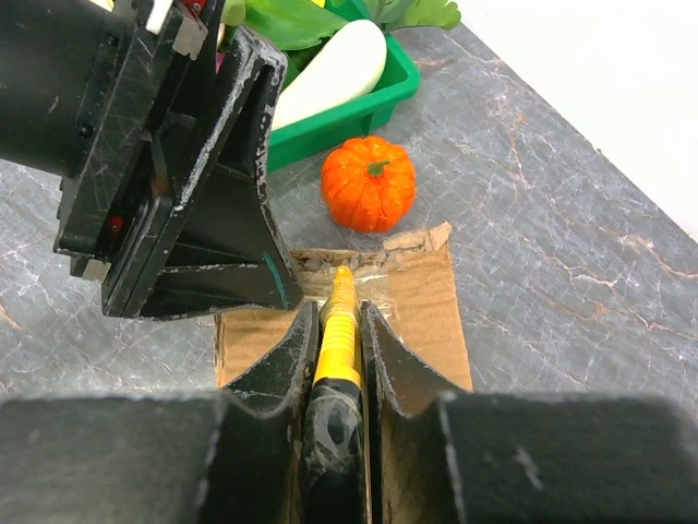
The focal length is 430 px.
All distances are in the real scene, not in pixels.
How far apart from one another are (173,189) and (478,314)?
0.288m

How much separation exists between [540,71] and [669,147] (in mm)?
149

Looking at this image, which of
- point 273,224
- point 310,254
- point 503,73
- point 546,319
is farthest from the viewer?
point 503,73

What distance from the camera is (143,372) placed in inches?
12.18

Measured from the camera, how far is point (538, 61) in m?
0.458

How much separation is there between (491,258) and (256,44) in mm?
311

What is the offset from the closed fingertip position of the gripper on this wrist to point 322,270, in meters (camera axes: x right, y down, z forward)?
(-0.010, -0.014, 0.064)

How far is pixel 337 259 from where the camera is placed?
21.7 cm

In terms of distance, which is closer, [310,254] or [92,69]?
[92,69]

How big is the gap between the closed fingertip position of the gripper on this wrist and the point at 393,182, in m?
0.203

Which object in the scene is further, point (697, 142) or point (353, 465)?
point (697, 142)

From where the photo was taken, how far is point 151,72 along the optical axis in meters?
0.113

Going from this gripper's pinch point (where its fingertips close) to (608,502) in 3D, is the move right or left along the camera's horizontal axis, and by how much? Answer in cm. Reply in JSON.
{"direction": "right", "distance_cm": 2.0}

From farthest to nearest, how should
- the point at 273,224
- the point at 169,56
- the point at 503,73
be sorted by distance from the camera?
the point at 503,73, the point at 273,224, the point at 169,56

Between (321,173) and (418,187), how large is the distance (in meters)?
0.097

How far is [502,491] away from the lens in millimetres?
30

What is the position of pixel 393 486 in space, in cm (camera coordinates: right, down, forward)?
(0.7, 3.3, 6.2)

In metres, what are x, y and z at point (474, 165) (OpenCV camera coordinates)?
(0.123, -0.094, 0.410)

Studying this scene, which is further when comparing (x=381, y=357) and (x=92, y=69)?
(x=92, y=69)

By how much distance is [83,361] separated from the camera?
30.7 cm

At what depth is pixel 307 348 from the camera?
10.2 centimetres

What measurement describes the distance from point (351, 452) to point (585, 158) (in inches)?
17.61

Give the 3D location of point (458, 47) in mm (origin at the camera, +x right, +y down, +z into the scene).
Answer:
(122, -236, 464)

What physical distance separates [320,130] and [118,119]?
233 mm

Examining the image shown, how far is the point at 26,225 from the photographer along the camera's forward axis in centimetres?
33.8

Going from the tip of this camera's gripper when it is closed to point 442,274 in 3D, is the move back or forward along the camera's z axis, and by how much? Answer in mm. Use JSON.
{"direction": "forward", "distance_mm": 69}

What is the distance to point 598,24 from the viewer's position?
39.7cm
